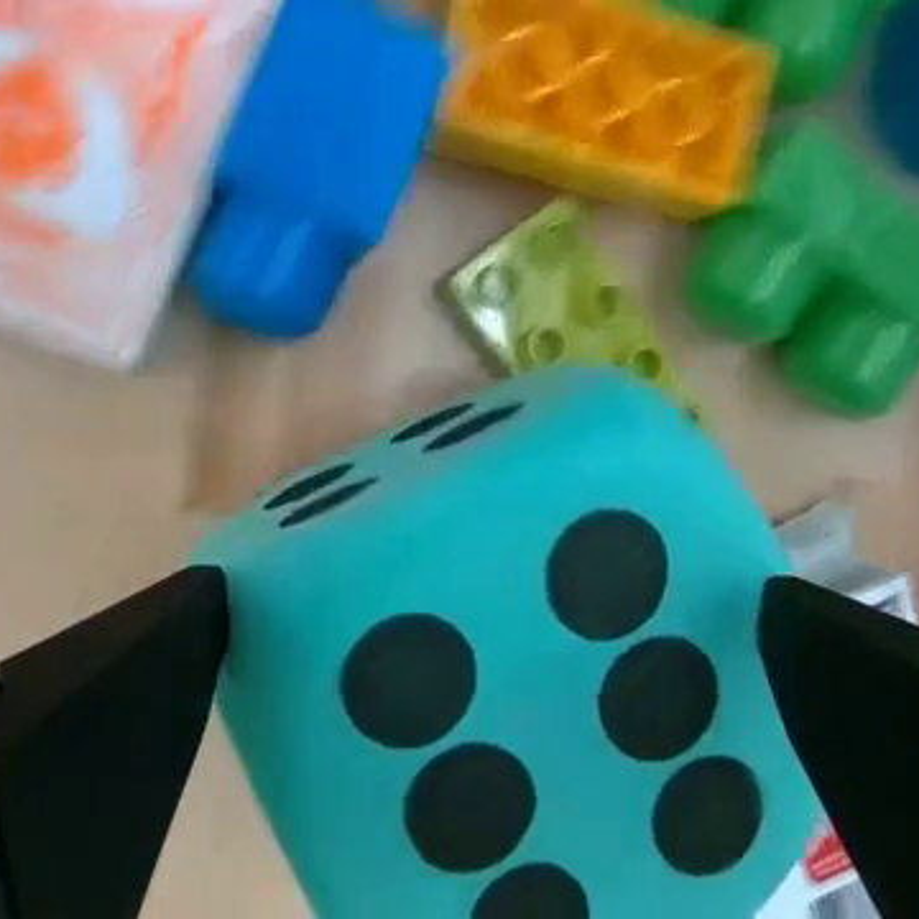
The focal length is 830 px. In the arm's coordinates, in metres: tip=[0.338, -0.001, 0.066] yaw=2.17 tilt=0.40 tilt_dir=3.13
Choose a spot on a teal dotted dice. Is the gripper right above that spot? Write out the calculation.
Teal dotted dice: pixel (519, 639)
Going straight down, the gripper lands at: (497, 606)
Gap right in the image ~ 0.001 m
Gap up in the image ~ -0.003 m
Image right, in the arm's axes = (cos(yaw), sin(yaw)) = (cos(2.17), sin(2.17)) = (-0.564, 0.826)
Image up, in the arm's axes = (-sin(yaw), cos(yaw)) = (-0.826, -0.564)
Move = gap right * image right + gap up * image up = 0.001 * (-0.564, 0.826) + (-0.003) * (-0.826, -0.564) = (0.002, 0.003) m
Target = tip + move = (0.338, -0.001) + (0.002, 0.003) = (0.340, 0.002) m
Distance to move = sqrt(0.002**2 + 0.003**2) = 0.004 m
Lined up (within 0.02 m)? 0.004 < 0.02, so yes
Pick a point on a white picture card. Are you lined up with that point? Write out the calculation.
White picture card: pixel (21, 141)
Going straight down, the gripper lands at: (497, 606)
Gap right in the image ~ -0.069 m
Gap up in the image ~ 0.073 m
Image right, in the arm's axes = (cos(yaw), sin(yaw)) = (cos(2.17), sin(2.17)) = (-0.564, 0.826)
Image up, in the arm's axes = (-sin(yaw), cos(yaw)) = (-0.826, -0.564)
Move = gap right * image right + gap up * image up = -0.069 * (-0.564, 0.826) + 0.073 * (-0.826, -0.564) = (-0.021, -0.098) m
Target = tip + move = (0.338, -0.001) + (-0.021, -0.098) = (0.317, -0.099) m
Distance to move = sqrt((-0.021)**2 + (-0.098)**2) = 0.100 m
Lined up (within 0.02 m)? 0.100 >= 0.02, so no
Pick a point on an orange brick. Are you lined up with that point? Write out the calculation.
Orange brick: pixel (606, 103)
Going straight down, the gripper lands at: (497, 606)
Gap right in the image ~ 0.039 m
Gap up in the image ~ 0.087 m
Image right, in the arm's axes = (cos(yaw), sin(yaw)) = (cos(2.17), sin(2.17)) = (-0.564, 0.826)
Image up, in the arm's axes = (-sin(yaw), cos(yaw)) = (-0.826, -0.564)
Move = gap right * image right + gap up * image up = 0.039 * (-0.564, 0.826) + 0.087 * (-0.826, -0.564) = (-0.094, -0.017) m
Target = tip + move = (0.338, -0.001) + (-0.094, -0.017) = (0.244, -0.018) m
Distance to move = sqrt((-0.094)**2 + (-0.017)**2) = 0.096 m
Lined up (within 0.02 m)? 0.096 >= 0.02, so no
